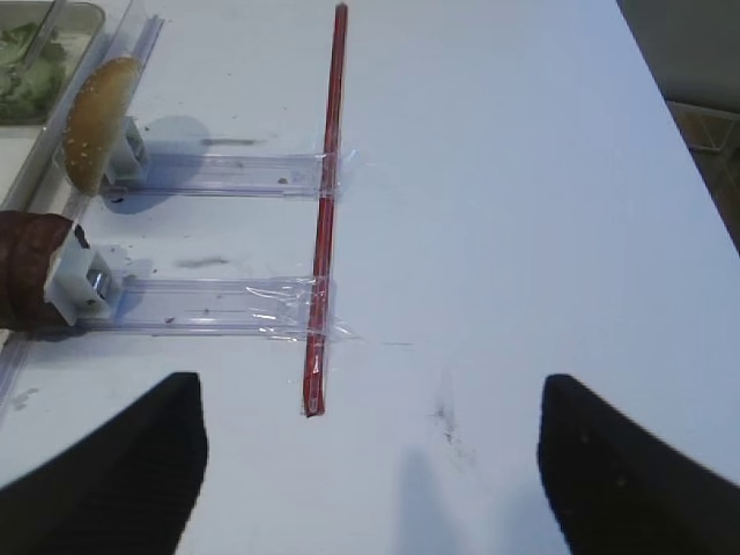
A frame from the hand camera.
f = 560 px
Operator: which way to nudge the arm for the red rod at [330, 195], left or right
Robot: left
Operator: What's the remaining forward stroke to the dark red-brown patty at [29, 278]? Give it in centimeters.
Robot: about 16.3 cm
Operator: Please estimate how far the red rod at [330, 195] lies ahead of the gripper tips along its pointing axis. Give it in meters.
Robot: about 0.283 m
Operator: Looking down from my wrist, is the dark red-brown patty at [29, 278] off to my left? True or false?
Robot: true
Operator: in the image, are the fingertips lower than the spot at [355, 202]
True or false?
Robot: true
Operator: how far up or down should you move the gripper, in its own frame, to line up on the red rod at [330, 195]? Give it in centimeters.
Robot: down 2.9 cm
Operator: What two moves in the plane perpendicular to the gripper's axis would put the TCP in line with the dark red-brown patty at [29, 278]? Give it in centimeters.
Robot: left 17.0 cm, down 3.8 cm
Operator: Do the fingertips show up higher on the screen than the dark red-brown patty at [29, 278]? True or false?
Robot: false
